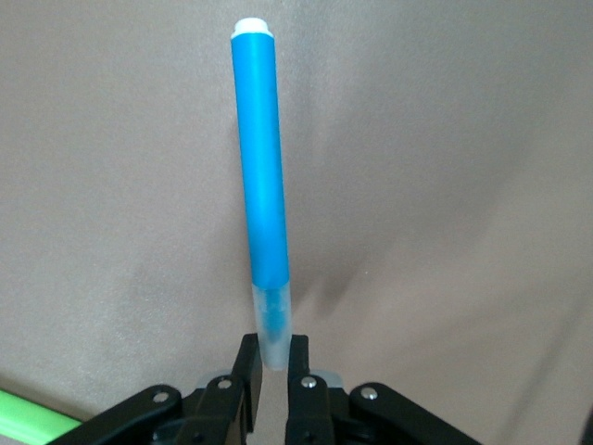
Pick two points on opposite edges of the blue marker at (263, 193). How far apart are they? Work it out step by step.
Real size ≈ 1.4 cm
Opposite edges: (244, 195), (282, 192)
Size in pixels = √((282 − 244)² + (195 − 192)²) = 38 px
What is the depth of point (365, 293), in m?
0.193
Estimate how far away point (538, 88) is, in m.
0.191
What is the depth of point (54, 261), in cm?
17.4
